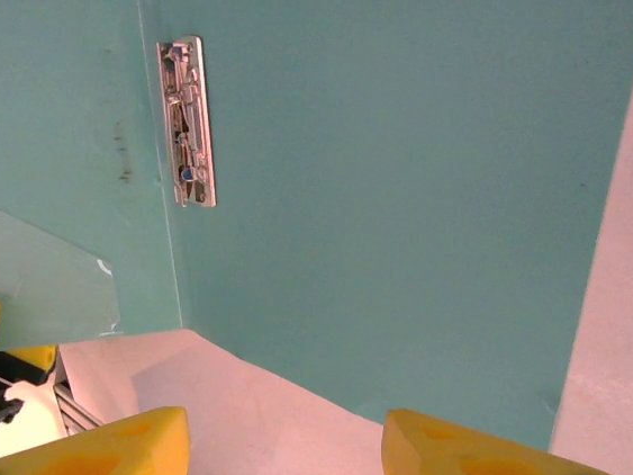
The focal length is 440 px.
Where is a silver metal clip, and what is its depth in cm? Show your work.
Location: (181, 56)
Opposite edges: (178, 39), (194, 201)
Size in the image = √((194 − 178)² + (201 − 39)²) = 163 px
True size ≈ 9.7 cm
Distance from the camera = focal length × true size / size in the image = 440 × 9.7 / 163 = 26.2 cm
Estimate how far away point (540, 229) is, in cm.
15.9
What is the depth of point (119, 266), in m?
0.328
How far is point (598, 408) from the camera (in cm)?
16.3
